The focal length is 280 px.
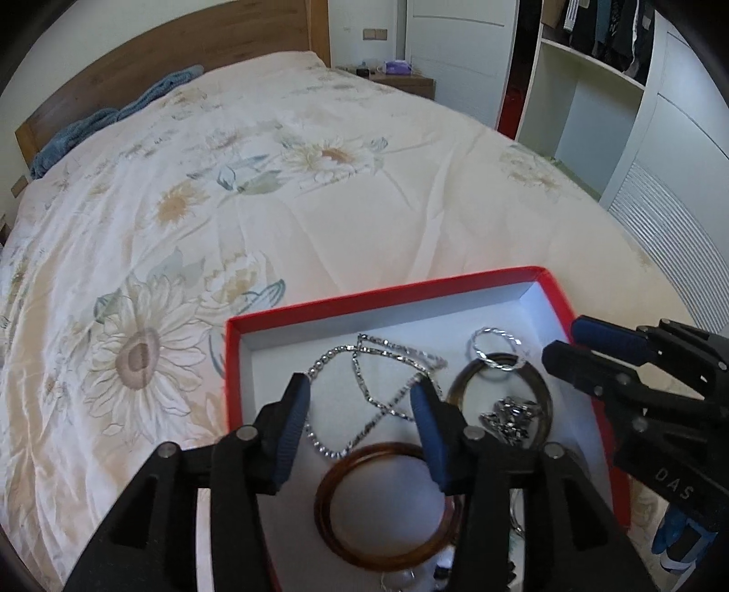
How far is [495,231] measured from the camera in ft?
0.702

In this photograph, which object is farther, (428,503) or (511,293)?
(511,293)

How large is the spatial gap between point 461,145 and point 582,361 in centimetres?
32.9

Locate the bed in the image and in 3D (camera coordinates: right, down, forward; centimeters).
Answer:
[319, 205], at (-3.8, -9.1, 23.9)

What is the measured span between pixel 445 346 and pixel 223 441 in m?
0.136

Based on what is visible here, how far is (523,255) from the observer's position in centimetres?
20.2

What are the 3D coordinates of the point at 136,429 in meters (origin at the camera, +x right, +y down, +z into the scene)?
(-0.154, 0.084, 0.131)

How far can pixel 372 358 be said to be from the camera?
0.162 metres

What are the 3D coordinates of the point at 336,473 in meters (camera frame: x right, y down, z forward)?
(-0.012, 0.084, 0.122)

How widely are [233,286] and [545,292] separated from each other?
0.225 m

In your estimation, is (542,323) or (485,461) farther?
(542,323)

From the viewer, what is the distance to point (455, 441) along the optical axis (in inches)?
2.97

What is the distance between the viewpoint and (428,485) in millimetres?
124

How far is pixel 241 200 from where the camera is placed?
25.5 cm

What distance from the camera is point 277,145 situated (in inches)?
13.08

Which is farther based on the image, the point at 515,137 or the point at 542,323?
the point at 515,137

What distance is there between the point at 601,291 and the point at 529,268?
0.104 m

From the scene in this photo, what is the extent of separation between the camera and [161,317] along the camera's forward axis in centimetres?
17.6

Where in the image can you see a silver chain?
(365, 392)
